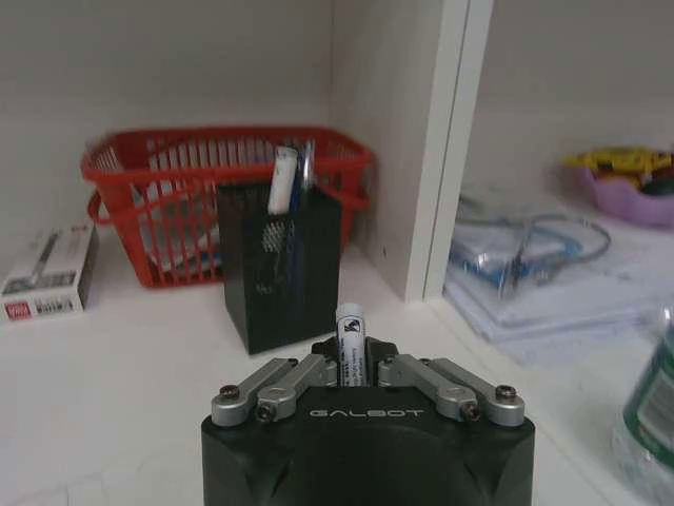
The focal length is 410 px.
### Need depth of the point at x=571, y=409 from the camera.
The depth is 26.4 centimeters.

### Estimate the real-world distance between the point at x=395, y=336 and the point at x=630, y=451.
15.9 centimeters or so.

### Tell me which of the point at x=630, y=451 and the point at x=480, y=46 sits nearer to the lens.
Closer: the point at x=630, y=451

